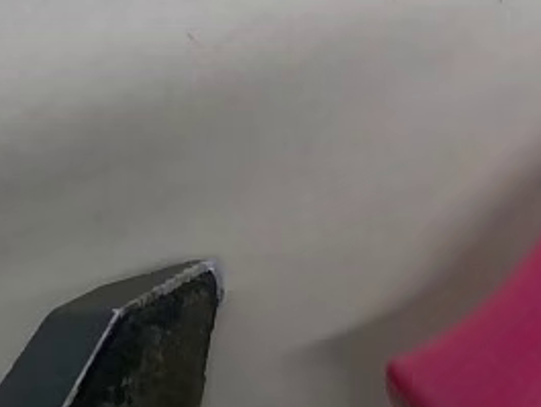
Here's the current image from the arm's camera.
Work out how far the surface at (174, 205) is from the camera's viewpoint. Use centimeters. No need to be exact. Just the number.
11
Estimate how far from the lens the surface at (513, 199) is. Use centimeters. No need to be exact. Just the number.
10
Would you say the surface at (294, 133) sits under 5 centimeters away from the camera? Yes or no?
no
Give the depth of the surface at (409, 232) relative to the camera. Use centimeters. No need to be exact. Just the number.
10
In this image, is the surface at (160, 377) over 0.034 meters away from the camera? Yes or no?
yes
